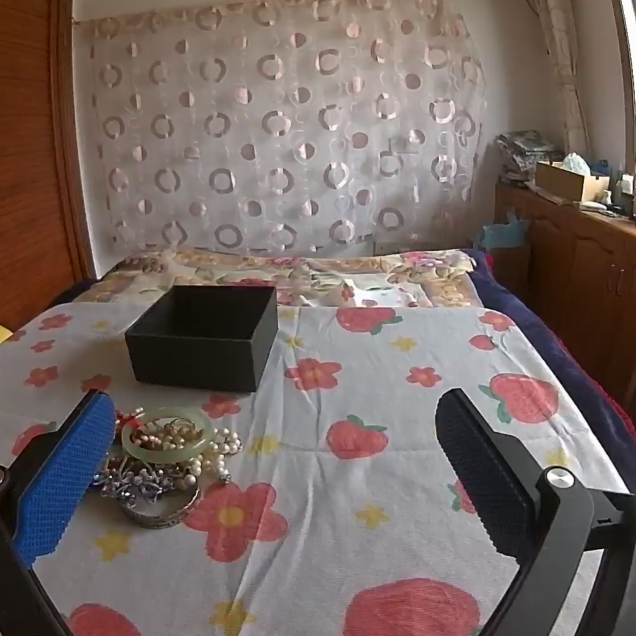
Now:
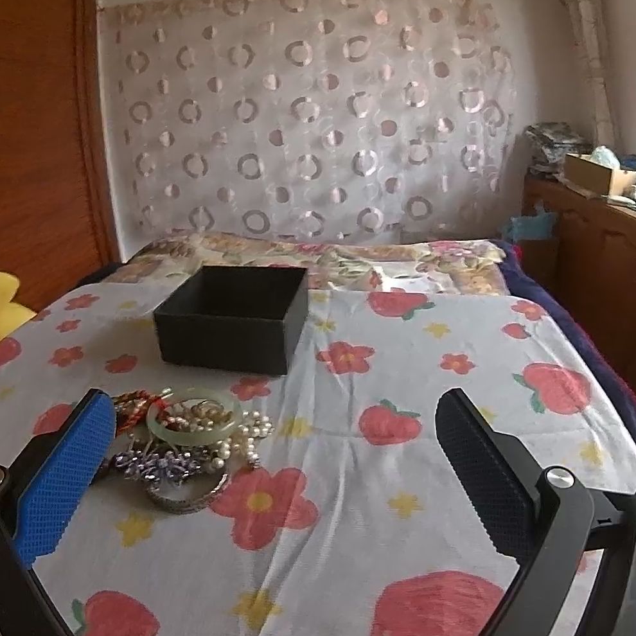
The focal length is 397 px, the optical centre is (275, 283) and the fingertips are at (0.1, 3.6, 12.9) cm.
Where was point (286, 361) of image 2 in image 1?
[255, 378]
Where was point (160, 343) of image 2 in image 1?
[133, 363]
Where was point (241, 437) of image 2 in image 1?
[212, 454]
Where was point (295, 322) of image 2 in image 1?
[264, 340]
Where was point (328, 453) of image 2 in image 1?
[297, 468]
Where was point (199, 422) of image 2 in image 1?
[172, 440]
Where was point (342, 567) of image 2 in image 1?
[312, 577]
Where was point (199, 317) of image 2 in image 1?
[169, 337]
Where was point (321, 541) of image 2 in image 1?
[291, 553]
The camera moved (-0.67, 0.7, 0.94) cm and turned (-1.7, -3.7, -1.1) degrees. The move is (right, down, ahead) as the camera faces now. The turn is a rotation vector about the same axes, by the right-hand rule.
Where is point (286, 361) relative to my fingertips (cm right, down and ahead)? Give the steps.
Match in image 1: (255, 378)
Lens distortion: small
Without the rotation = (255, 378) rotated by (1.7, 3.7, 1.1) degrees = (279, 365)
Parallax in x = 279 − 286 = -7 px, too small to triangulate
Depth by eye ≈ 34.3 cm
Right of the camera = (x − centre x) × depth / focal length = (286 − 275) × 34.3 / 397 = 1.0 cm
Down from the camera = (y − centre y) × depth / focal length = (361 − 283) × 34.3 / 397 = 6.7 cm
Offset = (right, down, depth) − fingertips = (1.0, 6.7, 34.3) − (0.1, 3.6, 12.9) = (0.9, 3.1, 21.4) cm
Between the fingers? no
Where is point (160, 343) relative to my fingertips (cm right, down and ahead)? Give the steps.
Match in image 1: (133, 363)
Lens distortion: small
Without the rotation = (133, 363) rotated by (1.7, 3.7, 1.1) degrees = (161, 347)
Parallax in y = 347 − 343 = 4 px, too small to triangulate
Depth by eye ≈ 36.9 cm
Right of the camera ≈ -11.1 cm
Down from the camera ≈ 5.8 cm
Offset = (right, down, depth) − fingertips = (-11.1, 5.8, 36.9) − (0.1, 3.6, 12.9) = (-11.2, 2.2, 24.0) cm
Between the fingers? no
